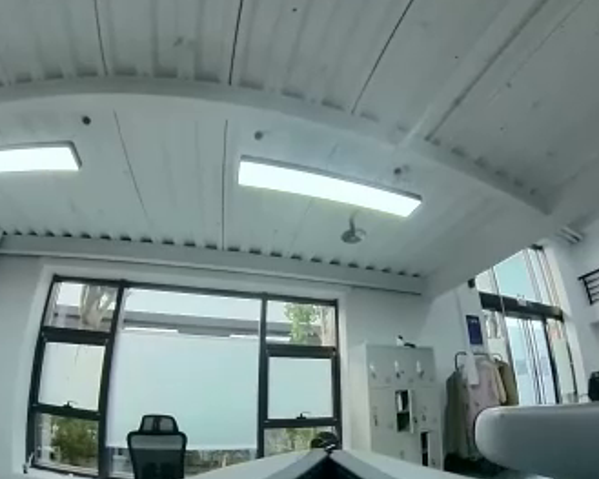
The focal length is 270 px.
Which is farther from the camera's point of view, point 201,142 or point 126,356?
point 126,356

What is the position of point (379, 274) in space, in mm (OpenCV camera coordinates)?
(1006, 411, 3350)

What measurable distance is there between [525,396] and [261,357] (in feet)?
15.097

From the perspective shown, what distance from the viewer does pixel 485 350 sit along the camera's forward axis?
3.258m

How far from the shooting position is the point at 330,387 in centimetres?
280.6

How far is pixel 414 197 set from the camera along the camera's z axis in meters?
1.712

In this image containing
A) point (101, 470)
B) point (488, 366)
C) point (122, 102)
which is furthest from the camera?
point (488, 366)

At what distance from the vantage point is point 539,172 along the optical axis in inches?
70.74

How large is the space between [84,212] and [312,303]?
2660 mm

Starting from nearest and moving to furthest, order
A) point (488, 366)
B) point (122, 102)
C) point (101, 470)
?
point (122, 102)
point (101, 470)
point (488, 366)

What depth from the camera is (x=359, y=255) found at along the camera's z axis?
3.093m

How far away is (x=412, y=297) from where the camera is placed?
3423 mm

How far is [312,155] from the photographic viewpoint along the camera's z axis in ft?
6.368

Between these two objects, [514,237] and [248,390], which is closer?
[514,237]

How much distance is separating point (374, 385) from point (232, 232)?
2024 mm

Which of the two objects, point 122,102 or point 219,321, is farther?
point 219,321

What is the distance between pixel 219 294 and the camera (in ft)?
10.312

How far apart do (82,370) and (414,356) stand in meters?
3.550

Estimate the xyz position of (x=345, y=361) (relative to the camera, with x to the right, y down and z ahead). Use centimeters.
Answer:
(50.3, 134.0, 279.3)

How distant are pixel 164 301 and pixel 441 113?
3136 mm

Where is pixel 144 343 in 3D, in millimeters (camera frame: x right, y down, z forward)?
(-1716, 1042, 2649)

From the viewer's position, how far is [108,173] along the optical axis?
2.006 metres

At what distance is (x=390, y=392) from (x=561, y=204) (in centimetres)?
230.2
